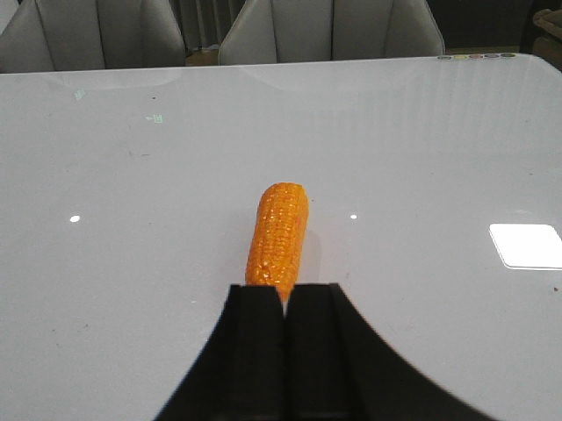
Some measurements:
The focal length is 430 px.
the cob located at (278, 231) camera depth ... 33 cm.
Euclidean distance pixel (216, 392) to pixel (547, 35) ... 179 cm.
pixel (161, 89) z distance from camera ... 77 cm.
shallower of pixel (447, 325) and pixel (547, 35) ... Pixel (447, 325).
pixel (508, 391)/pixel (389, 316) farther from lens ... Pixel (389, 316).
